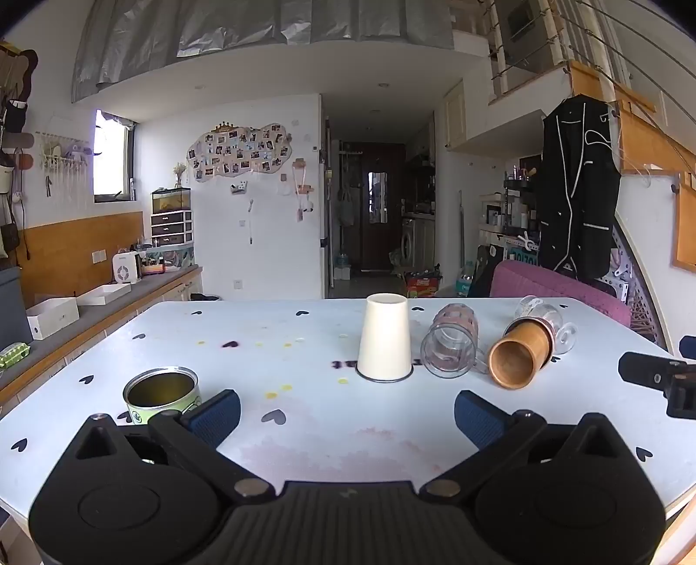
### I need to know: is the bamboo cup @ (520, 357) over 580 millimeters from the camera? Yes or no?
No

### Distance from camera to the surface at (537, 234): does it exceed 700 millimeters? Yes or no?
Yes

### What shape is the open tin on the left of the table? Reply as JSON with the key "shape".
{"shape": "cylindrical"}

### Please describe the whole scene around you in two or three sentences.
In front of my gripper is a white table dotted with small dark heart shapes, holding an open tin, an upside-down cream cup and some clear and brown cups lying on their sides. Behind it, a collage of photos hangs on a white wall and a hallway leads to a dark door. A long ledge with boxes runs along the left, and a black garment with white trim hangs on the right near the stairs.

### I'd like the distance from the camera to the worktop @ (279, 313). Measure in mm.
693 millimeters

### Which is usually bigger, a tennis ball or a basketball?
A basketball is usually bigger than a tennis ball.

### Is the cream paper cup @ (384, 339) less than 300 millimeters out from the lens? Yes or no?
No

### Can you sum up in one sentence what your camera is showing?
A white table with several cups and an open tin on it stands in a high-ceilinged home, with black gripper jaws in the foreground.

